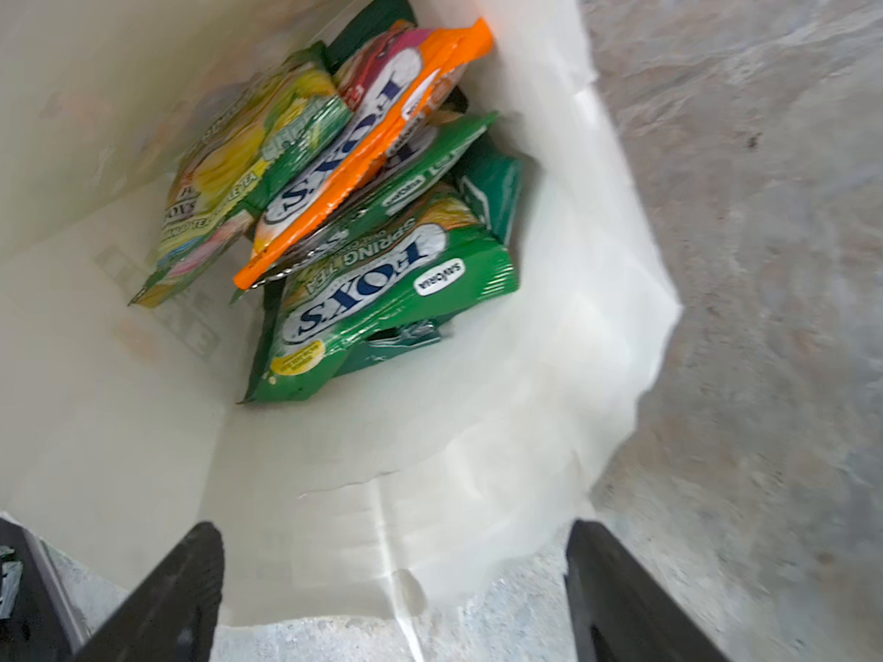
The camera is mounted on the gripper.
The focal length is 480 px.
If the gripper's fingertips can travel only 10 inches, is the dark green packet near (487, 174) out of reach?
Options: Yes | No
No
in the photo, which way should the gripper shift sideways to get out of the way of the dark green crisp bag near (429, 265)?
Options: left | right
left
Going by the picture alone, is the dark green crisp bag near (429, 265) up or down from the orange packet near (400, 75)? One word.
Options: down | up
down
